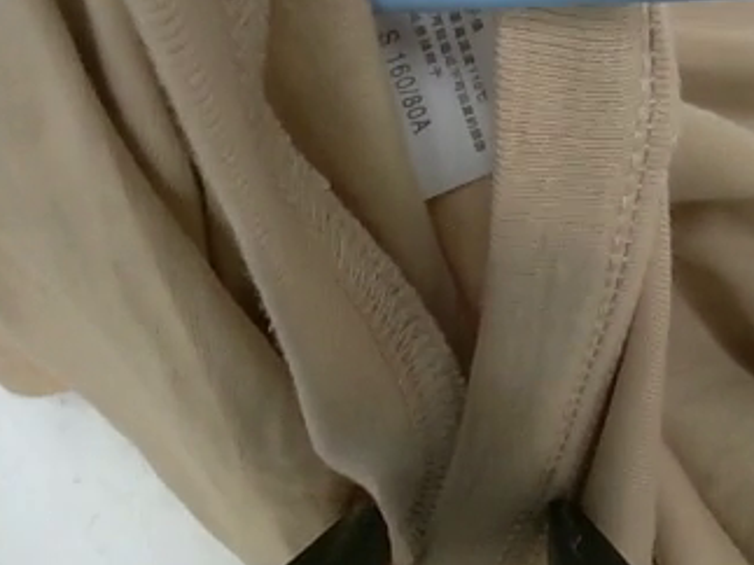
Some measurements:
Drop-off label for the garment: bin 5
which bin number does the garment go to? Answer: The garment goes to bin 5.
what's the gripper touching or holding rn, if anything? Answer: The dark fingertips at the bottom edge are at the folds of a tan garment.
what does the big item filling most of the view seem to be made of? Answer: soft, stretchy knit fabric
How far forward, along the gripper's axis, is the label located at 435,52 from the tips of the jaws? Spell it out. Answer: three centimetres
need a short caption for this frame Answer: Close-up of a rumpled beige garment with stitched seams and a printed care tag.
